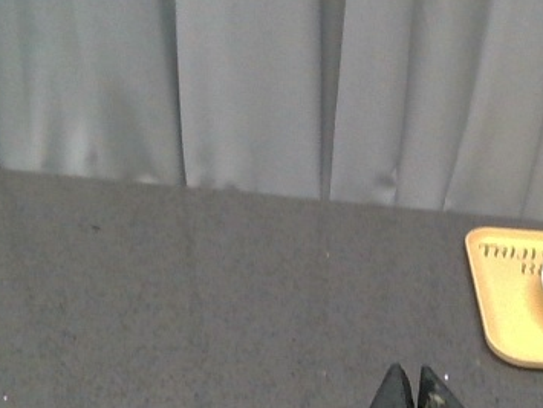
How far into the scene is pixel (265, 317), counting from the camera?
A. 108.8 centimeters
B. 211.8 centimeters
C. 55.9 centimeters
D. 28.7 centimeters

C.

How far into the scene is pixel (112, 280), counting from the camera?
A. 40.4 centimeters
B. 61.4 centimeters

B.

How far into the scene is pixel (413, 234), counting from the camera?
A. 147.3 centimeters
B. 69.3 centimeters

B.

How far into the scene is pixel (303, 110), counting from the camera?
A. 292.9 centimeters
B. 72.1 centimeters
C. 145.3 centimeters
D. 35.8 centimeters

B.

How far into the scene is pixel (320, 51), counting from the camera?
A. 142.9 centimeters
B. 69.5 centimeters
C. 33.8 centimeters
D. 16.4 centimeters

B.

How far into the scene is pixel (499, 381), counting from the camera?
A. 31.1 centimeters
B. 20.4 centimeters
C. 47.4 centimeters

C.

